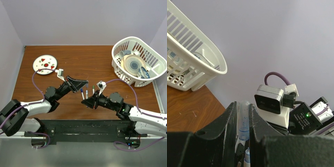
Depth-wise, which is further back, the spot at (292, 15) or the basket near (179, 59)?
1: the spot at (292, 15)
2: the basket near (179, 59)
1
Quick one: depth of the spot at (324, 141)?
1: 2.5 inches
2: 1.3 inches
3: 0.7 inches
2
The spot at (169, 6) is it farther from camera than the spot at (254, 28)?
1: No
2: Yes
1
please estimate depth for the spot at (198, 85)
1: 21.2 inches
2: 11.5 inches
1
